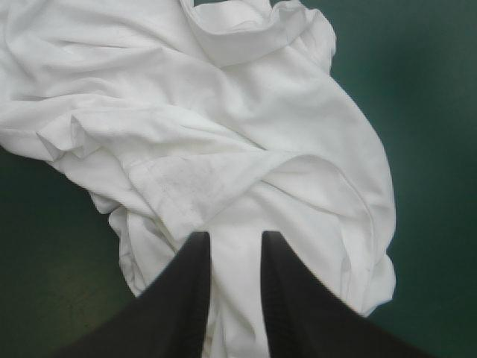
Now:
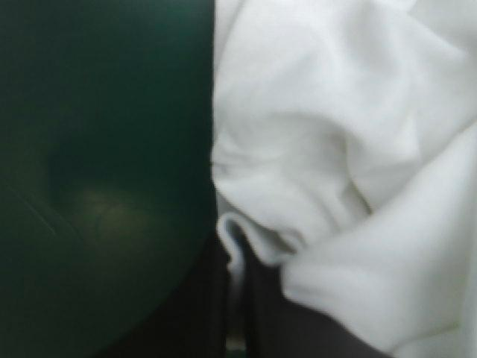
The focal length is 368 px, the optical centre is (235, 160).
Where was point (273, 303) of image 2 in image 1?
on the gripper
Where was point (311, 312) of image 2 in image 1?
on the gripper
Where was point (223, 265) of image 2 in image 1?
on the gripper
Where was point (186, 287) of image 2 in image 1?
on the gripper
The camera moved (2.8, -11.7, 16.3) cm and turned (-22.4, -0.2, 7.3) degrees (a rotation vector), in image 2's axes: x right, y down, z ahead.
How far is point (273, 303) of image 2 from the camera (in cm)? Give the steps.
Match in image 1: it moves with the camera, so can't triangulate
Depth ≈ 7.6 cm
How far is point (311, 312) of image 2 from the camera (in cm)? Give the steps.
Match in image 1: it moves with the camera, so can't triangulate
Depth ≈ 7.3 cm
